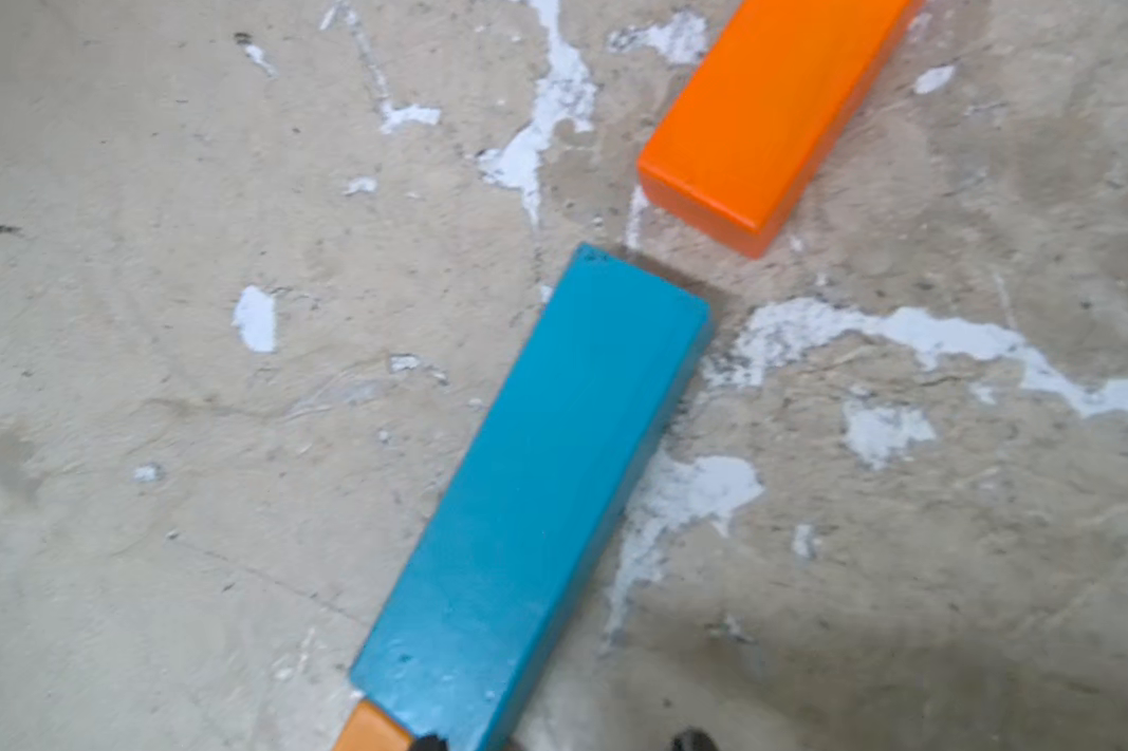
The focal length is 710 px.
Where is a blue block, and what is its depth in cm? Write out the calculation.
Location: (477, 609)
Edges: (457, 472), (603, 547)
Apparent size = √((603 − 457)² + (547 − 472)²) = 164 px
Physical size ≈ 3.0 cm
Distance = focal length × physical size / apparent size = 710 × 3.0 / 164 = 13.0 cm
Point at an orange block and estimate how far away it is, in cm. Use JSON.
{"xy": [752, 125], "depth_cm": 13.9}
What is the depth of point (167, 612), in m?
0.162
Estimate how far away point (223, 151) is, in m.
0.190
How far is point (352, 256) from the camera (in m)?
0.172
